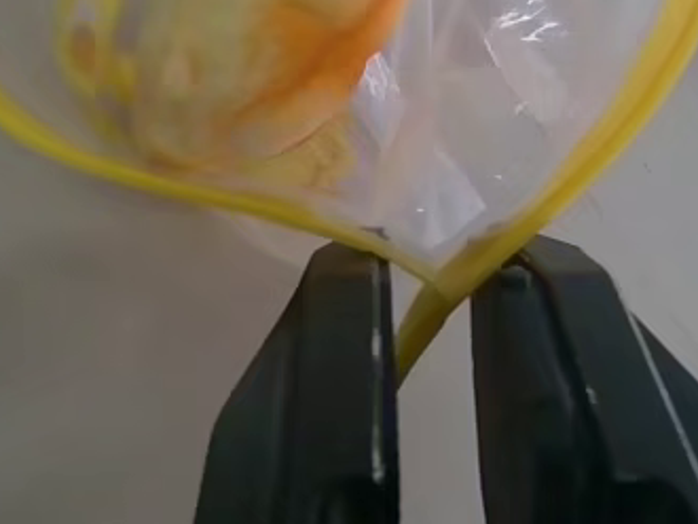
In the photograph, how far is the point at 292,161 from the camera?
11.8cm

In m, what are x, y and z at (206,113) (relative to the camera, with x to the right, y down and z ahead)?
(-0.019, -0.020, 0.112)

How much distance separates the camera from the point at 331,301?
0.249ft

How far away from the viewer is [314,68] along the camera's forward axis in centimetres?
10.6

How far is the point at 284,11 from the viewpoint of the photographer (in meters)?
0.100

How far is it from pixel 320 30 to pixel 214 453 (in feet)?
0.184

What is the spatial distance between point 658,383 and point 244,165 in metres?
0.069

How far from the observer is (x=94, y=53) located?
0.136 m

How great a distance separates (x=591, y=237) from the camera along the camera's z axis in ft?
0.778

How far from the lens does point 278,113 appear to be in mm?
111

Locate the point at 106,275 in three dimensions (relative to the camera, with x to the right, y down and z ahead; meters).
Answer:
(-0.041, 0.002, 0.141)

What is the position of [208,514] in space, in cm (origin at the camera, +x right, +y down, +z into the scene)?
(-1.0, 1.9, 6.4)

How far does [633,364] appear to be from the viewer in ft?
0.224

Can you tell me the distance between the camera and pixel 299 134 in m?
0.115
